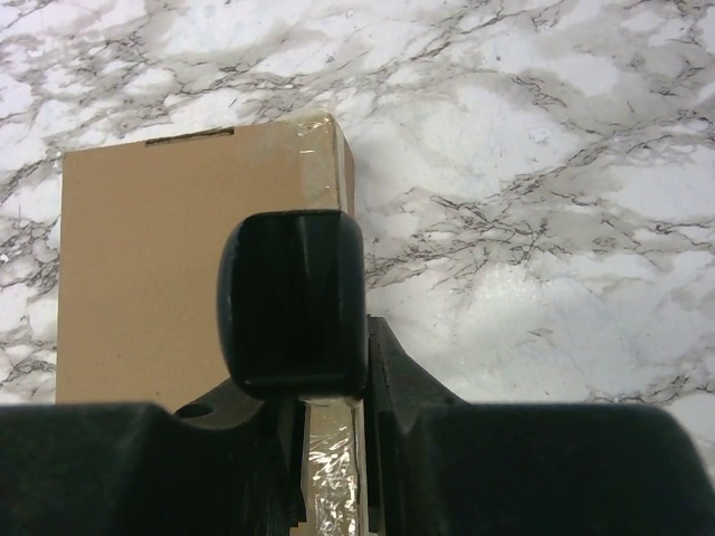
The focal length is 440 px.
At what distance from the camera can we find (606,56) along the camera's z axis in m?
0.301

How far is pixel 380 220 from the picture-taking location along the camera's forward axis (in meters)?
0.310

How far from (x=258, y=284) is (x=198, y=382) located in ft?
0.629

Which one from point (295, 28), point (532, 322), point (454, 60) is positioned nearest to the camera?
point (532, 322)

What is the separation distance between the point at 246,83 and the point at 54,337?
0.249 meters

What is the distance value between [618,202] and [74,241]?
353mm

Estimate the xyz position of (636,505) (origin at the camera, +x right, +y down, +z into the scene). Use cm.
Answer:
(2.2, 1.9, 3.5)

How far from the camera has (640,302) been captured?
0.277m

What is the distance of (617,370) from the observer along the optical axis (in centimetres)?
27.4

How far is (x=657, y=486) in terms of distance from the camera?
36 millimetres

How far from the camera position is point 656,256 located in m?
0.280

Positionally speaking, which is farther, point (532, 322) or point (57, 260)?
point (57, 260)

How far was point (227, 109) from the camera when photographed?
340 mm

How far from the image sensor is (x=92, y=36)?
1.213ft

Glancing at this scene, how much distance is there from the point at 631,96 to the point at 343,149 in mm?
201

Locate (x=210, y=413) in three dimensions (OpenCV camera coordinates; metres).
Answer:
(-0.028, 0.026, 0.080)

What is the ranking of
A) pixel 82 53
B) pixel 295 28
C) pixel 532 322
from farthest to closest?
pixel 82 53, pixel 295 28, pixel 532 322

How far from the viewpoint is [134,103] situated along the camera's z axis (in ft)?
1.162

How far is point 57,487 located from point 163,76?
1.272ft

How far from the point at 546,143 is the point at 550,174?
2.2 centimetres

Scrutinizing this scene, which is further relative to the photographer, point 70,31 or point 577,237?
point 70,31

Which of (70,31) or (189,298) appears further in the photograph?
(70,31)

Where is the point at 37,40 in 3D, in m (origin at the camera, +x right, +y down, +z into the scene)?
(-0.282, -0.201, 0.378)
